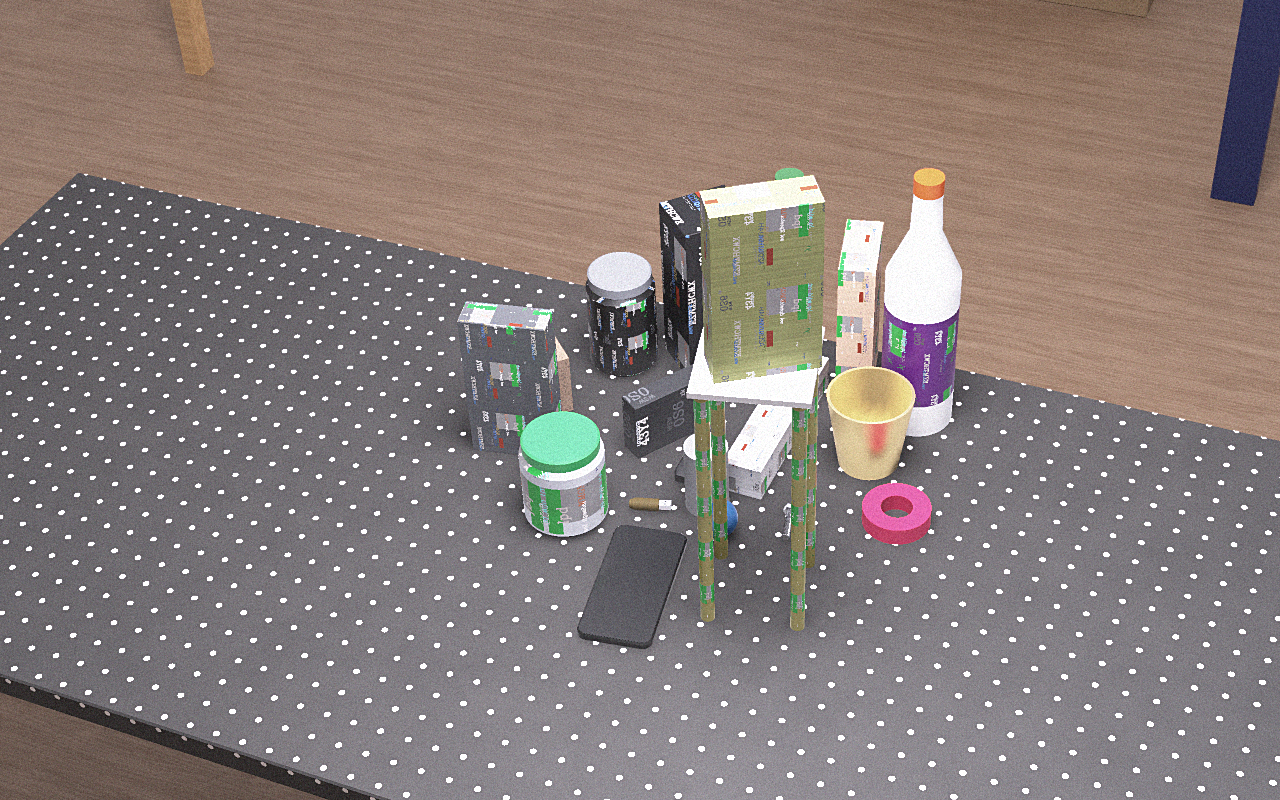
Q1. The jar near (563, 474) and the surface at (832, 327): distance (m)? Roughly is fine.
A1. 1.6 m

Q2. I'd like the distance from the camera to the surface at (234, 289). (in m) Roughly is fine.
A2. 2.4 m

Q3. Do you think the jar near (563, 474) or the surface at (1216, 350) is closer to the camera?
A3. the jar near (563, 474)

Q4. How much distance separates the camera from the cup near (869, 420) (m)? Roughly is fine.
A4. 2.1 m

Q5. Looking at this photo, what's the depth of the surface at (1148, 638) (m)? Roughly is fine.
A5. 1.9 m

